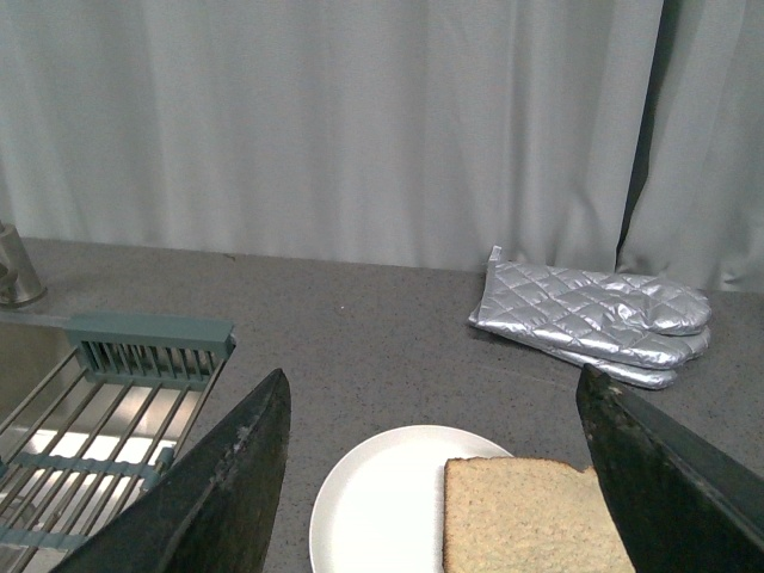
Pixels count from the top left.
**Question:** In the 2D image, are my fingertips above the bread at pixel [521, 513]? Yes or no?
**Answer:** yes

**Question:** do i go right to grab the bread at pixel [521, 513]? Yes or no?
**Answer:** yes

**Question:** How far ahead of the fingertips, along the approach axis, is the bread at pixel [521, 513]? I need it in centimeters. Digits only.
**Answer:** 14.0

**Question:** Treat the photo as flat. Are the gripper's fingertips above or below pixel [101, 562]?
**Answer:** above

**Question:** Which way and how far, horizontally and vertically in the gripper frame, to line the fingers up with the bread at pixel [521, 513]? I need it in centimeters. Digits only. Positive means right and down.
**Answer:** [9.2, 24.5]

